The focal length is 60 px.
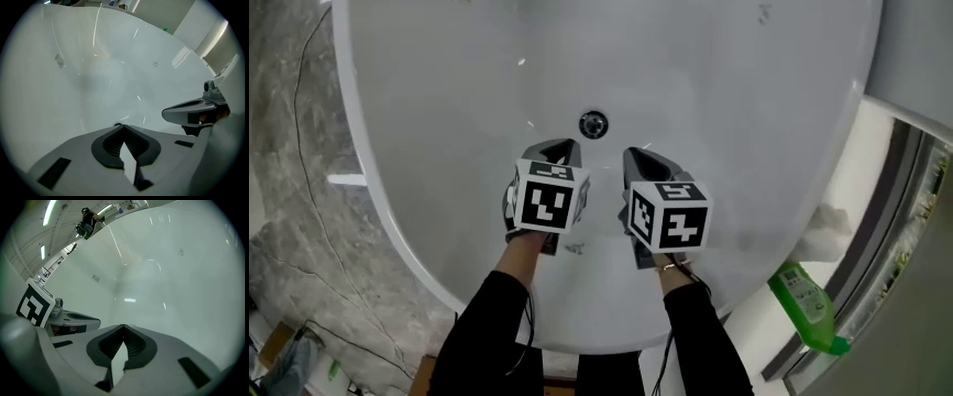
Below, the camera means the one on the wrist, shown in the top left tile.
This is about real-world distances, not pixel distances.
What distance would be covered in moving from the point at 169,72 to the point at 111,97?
1.203ft

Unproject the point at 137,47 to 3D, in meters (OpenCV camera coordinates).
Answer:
(0.133, -0.456, 0.428)

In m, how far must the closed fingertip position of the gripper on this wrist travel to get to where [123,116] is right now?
0.220

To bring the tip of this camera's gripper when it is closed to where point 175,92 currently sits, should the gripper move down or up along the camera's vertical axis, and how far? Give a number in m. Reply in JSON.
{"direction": "up", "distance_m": 0.077}

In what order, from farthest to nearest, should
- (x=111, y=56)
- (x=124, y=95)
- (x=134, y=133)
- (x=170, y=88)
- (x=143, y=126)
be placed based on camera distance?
(x=111, y=56), (x=124, y=95), (x=143, y=126), (x=170, y=88), (x=134, y=133)

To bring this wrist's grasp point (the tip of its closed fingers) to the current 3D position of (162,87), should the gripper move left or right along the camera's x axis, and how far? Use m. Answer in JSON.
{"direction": "right", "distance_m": 0.224}

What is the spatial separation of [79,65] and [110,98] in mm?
333

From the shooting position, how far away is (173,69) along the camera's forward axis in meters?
0.228

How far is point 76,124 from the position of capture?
18.8 cm

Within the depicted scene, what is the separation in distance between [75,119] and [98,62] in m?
0.494

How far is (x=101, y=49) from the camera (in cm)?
46.1

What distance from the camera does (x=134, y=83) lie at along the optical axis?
0.442m

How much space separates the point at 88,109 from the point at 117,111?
15.6 cm

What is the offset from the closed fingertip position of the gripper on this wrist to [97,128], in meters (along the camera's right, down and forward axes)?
(-0.131, 0.100, 0.139)

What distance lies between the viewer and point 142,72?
418 millimetres

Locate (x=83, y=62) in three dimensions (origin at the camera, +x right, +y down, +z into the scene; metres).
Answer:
(-0.312, -0.277, 0.370)

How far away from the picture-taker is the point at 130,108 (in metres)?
0.355

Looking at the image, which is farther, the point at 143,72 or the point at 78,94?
the point at 143,72

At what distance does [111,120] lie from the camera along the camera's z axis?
291 mm

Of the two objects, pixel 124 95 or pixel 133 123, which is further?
pixel 124 95

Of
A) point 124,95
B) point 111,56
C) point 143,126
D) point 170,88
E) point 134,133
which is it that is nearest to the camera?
point 134,133

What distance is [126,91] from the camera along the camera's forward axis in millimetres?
409

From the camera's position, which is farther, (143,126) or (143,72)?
(143,72)

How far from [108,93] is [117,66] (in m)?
0.308

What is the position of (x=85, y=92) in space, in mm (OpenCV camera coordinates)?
(-216, -28, 306)

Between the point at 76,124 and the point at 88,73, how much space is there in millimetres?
344

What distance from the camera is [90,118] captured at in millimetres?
256
